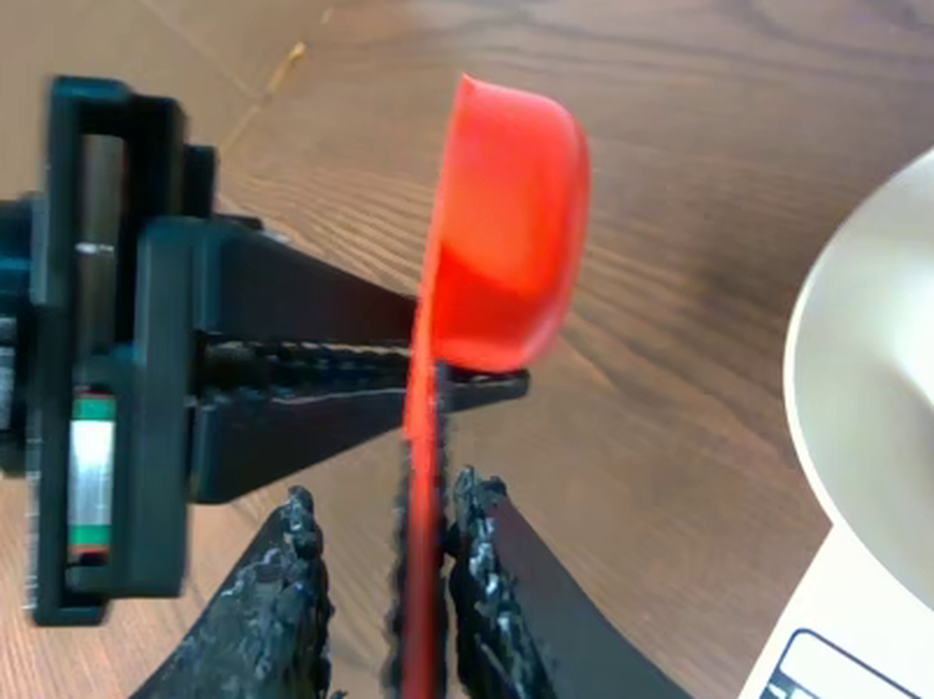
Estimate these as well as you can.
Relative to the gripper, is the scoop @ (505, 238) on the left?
no
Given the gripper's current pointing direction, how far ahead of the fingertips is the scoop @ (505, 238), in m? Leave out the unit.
0.066
